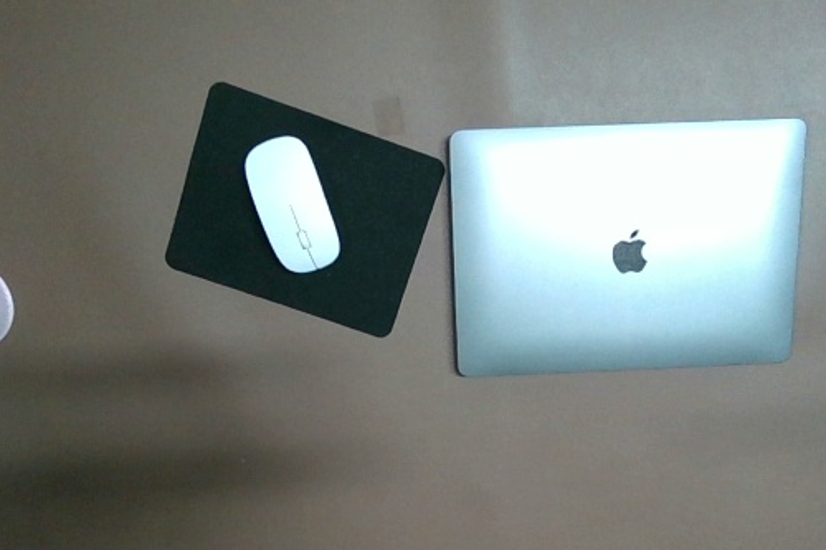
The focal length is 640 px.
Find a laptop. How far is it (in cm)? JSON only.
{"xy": [628, 246], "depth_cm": 55.3}
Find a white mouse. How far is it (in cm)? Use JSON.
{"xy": [286, 190], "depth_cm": 52.4}
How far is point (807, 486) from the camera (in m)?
0.609
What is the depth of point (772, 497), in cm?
61.0
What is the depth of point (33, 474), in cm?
59.2
